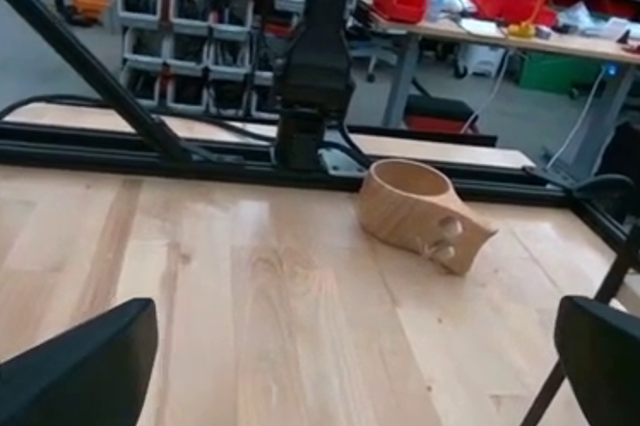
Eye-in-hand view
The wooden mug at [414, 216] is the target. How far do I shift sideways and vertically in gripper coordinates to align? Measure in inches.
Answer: You'd move 3.9 inches right and 5.0 inches down.
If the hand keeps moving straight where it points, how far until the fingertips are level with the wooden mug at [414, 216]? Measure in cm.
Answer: About 41.1 centimetres along the axis.
